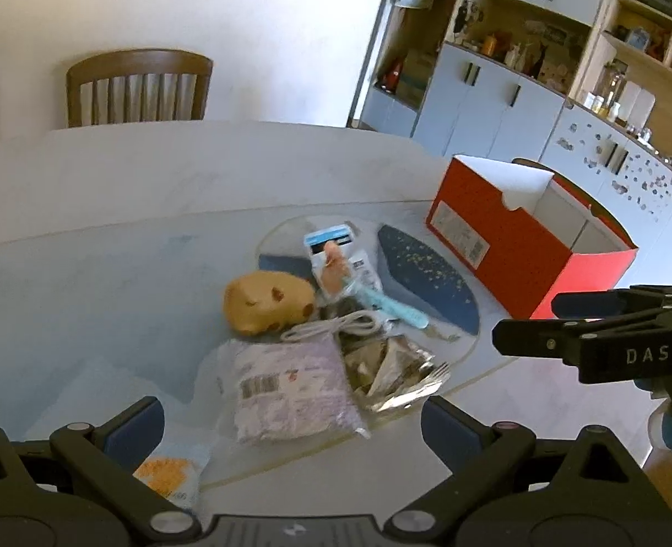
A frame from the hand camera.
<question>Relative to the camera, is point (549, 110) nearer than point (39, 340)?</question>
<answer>no</answer>
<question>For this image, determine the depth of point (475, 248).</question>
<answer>19.5 inches</answer>
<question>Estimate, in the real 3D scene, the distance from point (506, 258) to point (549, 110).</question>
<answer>79.8 inches</answer>
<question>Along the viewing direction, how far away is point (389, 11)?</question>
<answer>108.7 inches</answer>
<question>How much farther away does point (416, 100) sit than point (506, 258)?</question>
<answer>92.5 inches</answer>
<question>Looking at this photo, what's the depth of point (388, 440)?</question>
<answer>11.1 inches</answer>
